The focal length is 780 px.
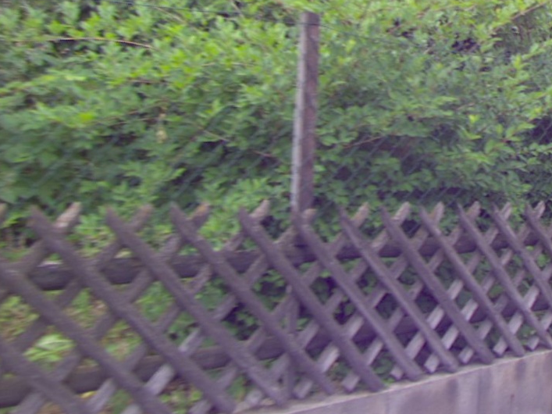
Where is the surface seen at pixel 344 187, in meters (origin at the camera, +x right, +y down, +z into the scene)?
(0.31, -0.08, 3.45)

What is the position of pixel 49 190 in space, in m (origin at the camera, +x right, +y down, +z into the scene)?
(-0.91, -0.07, 3.49)

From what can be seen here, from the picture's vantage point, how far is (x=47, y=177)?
3882 mm

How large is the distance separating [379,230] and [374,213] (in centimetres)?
32

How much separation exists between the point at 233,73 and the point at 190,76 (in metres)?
0.18

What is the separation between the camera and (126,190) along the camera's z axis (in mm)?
3330

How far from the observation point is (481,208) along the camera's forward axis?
12.3 ft

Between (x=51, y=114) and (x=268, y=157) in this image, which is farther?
(x=268, y=157)

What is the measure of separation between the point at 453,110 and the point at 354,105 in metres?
0.66

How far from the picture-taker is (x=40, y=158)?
335 cm

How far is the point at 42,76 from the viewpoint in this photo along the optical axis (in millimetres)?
3087

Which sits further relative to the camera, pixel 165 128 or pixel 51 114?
pixel 165 128

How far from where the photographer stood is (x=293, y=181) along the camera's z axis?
317cm

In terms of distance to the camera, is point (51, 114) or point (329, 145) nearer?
point (51, 114)

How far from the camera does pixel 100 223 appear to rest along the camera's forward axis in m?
2.93

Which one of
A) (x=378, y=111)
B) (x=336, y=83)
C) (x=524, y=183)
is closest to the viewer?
(x=378, y=111)

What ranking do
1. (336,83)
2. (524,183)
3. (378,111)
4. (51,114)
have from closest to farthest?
(51,114) < (378,111) < (336,83) < (524,183)

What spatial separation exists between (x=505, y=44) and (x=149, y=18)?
1.77m

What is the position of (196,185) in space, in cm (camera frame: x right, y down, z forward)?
(-32, -9, 336)

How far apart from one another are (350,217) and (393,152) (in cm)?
47

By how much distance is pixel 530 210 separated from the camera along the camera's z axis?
3773 millimetres

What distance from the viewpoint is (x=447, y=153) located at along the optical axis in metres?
3.50

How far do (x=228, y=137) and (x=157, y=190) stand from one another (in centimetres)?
65
